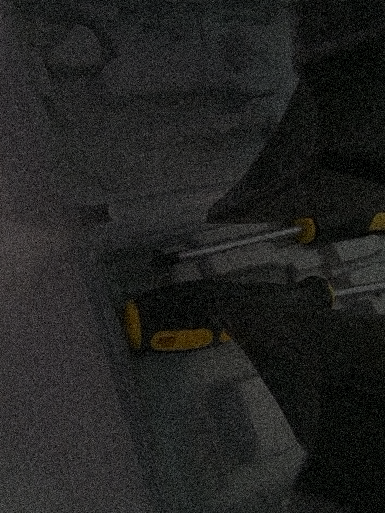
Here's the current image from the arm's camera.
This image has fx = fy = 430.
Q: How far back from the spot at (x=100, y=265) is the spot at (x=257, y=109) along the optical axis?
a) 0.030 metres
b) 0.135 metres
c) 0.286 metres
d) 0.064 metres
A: d
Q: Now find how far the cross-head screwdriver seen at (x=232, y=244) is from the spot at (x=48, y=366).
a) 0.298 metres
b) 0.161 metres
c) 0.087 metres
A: c
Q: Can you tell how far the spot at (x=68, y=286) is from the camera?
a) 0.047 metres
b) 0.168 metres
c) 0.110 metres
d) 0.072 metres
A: b
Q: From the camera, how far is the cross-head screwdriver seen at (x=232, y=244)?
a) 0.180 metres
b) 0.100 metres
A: a
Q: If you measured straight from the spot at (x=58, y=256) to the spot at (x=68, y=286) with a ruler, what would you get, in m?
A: 0.014 metres.
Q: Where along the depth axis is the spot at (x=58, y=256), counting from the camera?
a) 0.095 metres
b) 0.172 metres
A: b
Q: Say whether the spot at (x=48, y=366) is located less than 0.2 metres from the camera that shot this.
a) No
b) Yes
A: b
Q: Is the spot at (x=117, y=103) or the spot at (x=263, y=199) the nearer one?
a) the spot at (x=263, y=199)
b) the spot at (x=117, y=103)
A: a
